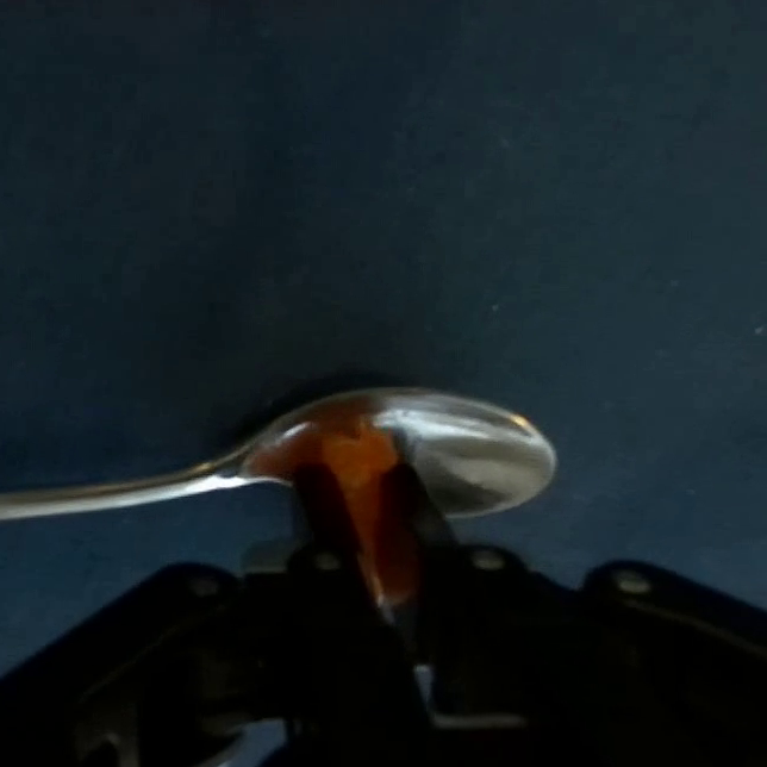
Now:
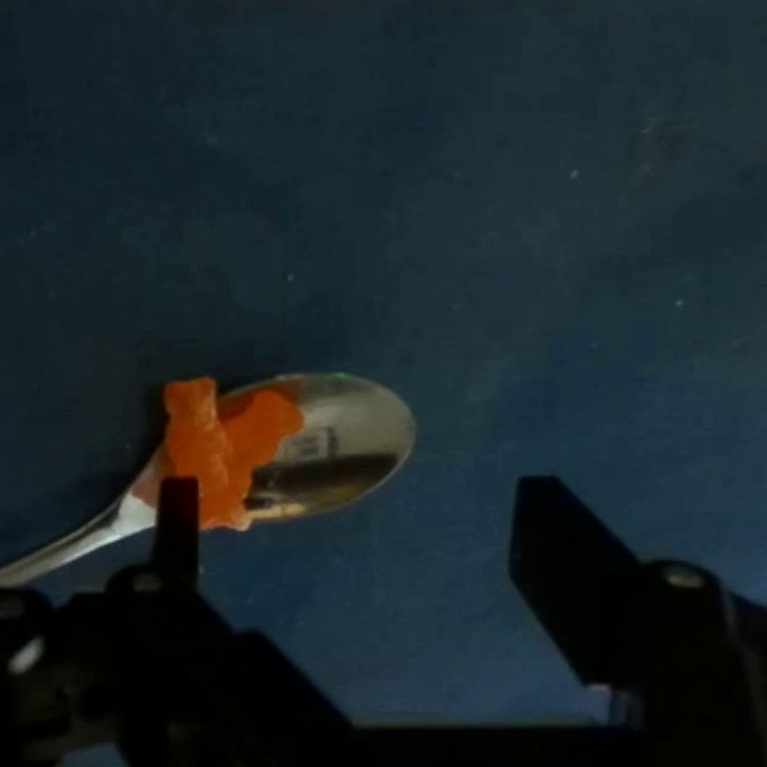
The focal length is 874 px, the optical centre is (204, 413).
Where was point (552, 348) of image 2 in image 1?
[658, 480]
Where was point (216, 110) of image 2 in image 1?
[521, 122]
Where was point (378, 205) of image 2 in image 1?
[598, 280]
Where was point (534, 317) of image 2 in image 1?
[660, 445]
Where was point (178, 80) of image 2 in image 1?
[507, 77]
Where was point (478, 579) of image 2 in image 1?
hidden
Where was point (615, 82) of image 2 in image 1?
out of view
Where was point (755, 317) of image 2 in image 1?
out of view
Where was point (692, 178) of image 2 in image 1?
out of view
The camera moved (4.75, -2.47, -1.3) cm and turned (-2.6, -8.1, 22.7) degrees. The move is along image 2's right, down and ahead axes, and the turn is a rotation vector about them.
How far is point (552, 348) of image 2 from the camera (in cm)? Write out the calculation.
Same point in image 1: (658, 480)
Lens distortion: small
With the camera's turn undone = (658, 480) rotated by (2.6, 8.1, -22.7) degrees = (808, 223)
Parallax in x = 808 - 552 = 256 px
Pixels from centre = 808 - 204 = 604 px
Depth = (focal length × move right - pixels from centre × move ahead) / parallax = (874 × 4.75 - 604 × (-1.3)) / 256 = (4151.5 - (-785.2)) / 256 = 4936.7 / 256 = 19.3 cm
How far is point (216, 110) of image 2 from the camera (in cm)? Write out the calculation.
Same point in image 1: (521, 122)
Lens distortion: small
With the camera's turn undone = (521, 122) rotated by (2.6, 8.1, -22.7) degrees = (514, -72)
Parallax in x = 514 - 216 = 298 px
Pixels from centre = 514 - 204 = 310 px
Depth = (focal length × move right - pixels from centre × move ahead) / parallax = (874 × 4.75 - 310 × (-1.3)) / 298 = (4151.5 - (-403)) / 298 = 4554.5 / 298 = 15.3 cm
